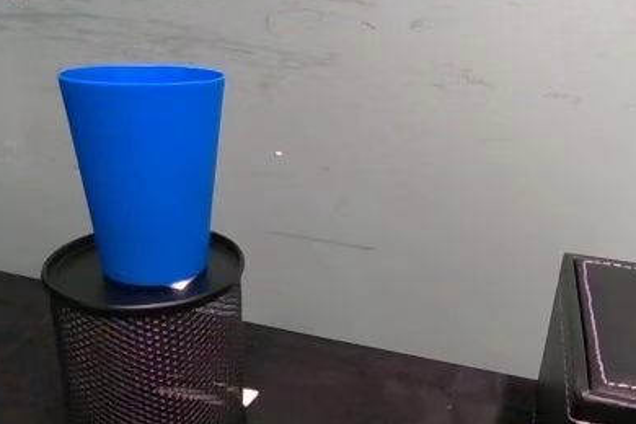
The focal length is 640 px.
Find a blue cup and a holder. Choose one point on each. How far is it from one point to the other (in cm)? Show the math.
Blue cup: pixel (145, 194), depth ≈ 23.8 cm
Holder: pixel (147, 366), depth ≈ 24.9 cm
Difference in the image plane ≈ 6.6 cm
Depth difference = 24.9 − 23.8 = 1.1 cm
Straight-line distance = √(difference in the image plane² + depth difference²) = √(6.6² + 1.1²) = 6.7 cm
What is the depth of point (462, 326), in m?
0.673
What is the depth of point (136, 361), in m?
0.247
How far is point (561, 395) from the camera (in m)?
0.235
